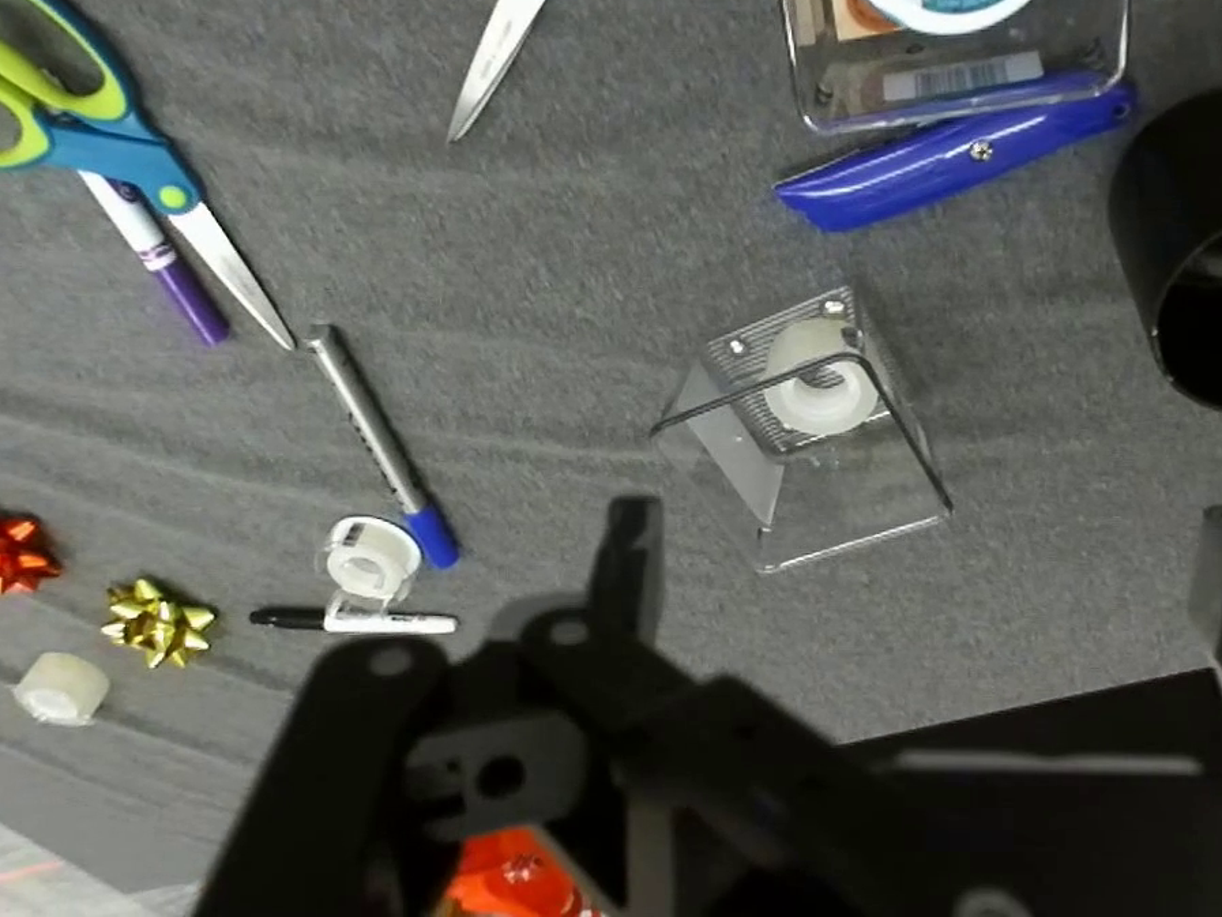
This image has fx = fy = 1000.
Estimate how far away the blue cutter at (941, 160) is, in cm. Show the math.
Actual size ≈ 13.8 cm
Edges: (797, 212), (1132, 93)
Size in pixels = sqrt((1132 - 797)^2 + (212 - 93)^2) = 356 px
Depth = focal length * actual size / size in pixels = 1000 * 13.8 / 356 = 38.8 cm
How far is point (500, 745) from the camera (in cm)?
11.0
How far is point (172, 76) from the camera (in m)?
0.419
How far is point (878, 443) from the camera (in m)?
0.495
